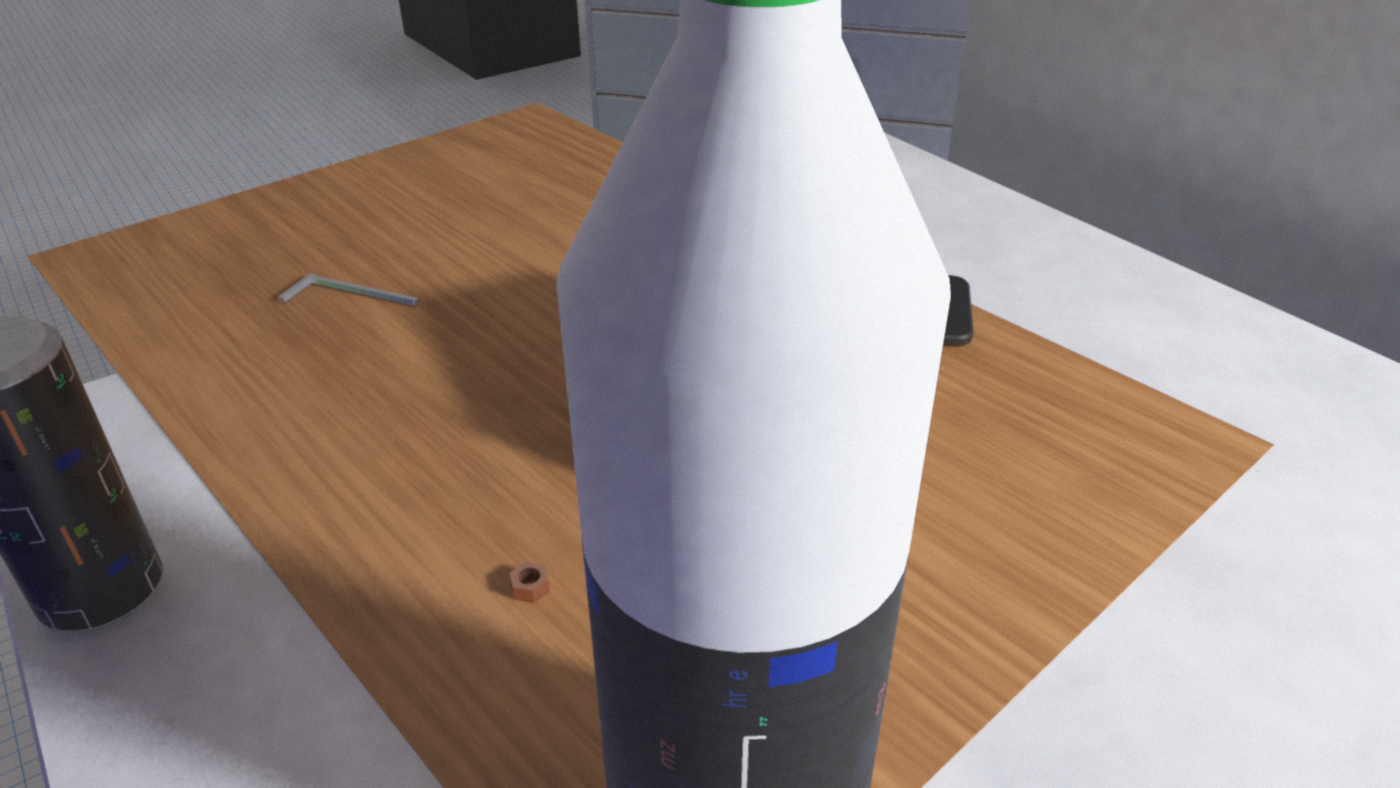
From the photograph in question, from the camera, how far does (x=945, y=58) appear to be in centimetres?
148.9

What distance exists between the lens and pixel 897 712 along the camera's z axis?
0.414 metres

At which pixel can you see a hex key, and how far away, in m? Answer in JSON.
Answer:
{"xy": [345, 288], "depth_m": 0.677}

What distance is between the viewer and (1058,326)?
0.646 m

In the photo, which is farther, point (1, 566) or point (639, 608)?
point (1, 566)

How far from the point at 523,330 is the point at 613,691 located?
0.391m

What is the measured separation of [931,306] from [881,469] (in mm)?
37

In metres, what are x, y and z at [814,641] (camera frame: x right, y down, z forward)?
(0.027, 0.059, 0.245)

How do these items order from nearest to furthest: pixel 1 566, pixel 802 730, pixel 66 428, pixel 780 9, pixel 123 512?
pixel 780 9, pixel 802 730, pixel 66 428, pixel 123 512, pixel 1 566

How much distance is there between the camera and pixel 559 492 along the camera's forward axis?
1.708 feet

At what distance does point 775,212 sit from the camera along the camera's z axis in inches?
7.59

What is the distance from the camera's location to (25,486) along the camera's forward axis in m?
0.399

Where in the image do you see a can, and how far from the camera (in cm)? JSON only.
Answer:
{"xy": [64, 492], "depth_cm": 40.9}

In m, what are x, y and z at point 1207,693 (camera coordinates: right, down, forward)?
(0.208, 0.123, 0.422)

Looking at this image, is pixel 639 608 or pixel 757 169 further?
pixel 639 608

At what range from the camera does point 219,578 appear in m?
0.476

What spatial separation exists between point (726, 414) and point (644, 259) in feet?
0.113

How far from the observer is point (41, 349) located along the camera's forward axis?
390mm

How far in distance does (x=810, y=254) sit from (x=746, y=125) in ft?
0.088
